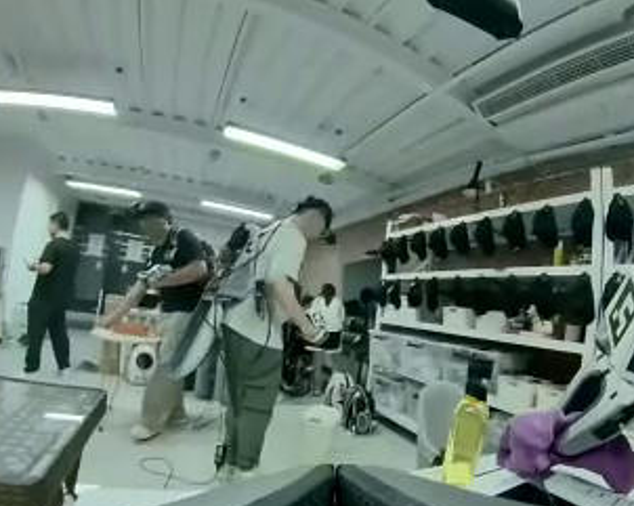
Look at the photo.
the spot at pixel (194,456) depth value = 169.4 centimetres
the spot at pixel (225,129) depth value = 293.8 centimetres
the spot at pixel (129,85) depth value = 285.9 centimetres
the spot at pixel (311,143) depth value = 382.7 centimetres
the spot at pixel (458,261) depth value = 265.5 centimetres
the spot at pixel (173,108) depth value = 329.4 centimetres
